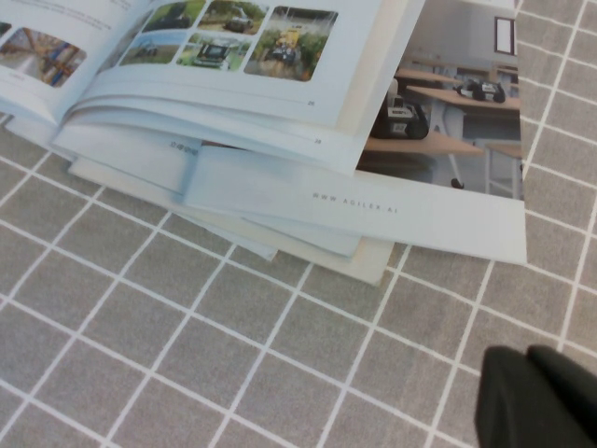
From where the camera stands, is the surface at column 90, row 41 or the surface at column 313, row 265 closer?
the surface at column 313, row 265
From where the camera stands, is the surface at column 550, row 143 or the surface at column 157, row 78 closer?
the surface at column 157, row 78
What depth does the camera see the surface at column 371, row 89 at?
around 34.2 centimetres
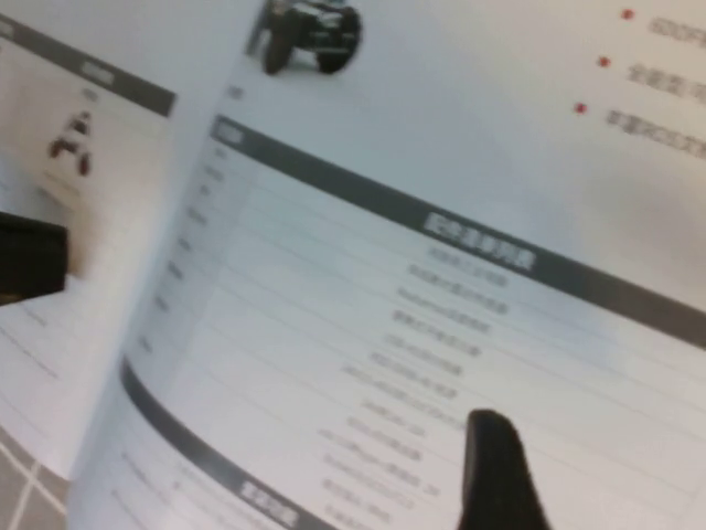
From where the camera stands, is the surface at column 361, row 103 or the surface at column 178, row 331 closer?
the surface at column 361, row 103
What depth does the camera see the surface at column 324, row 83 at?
around 17.6 centimetres
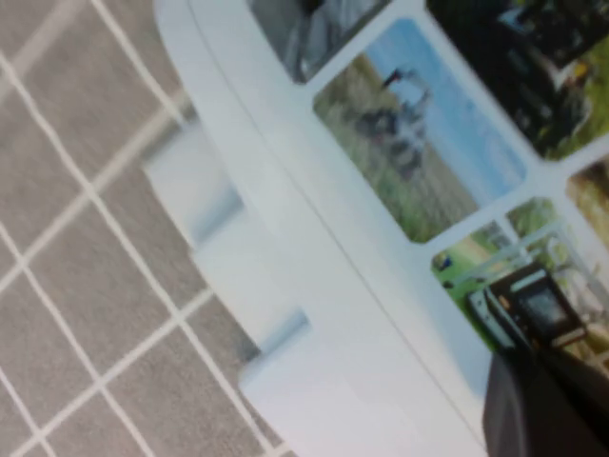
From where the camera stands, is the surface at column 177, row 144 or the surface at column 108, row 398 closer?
the surface at column 177, row 144
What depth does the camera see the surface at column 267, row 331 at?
around 16.0 centimetres
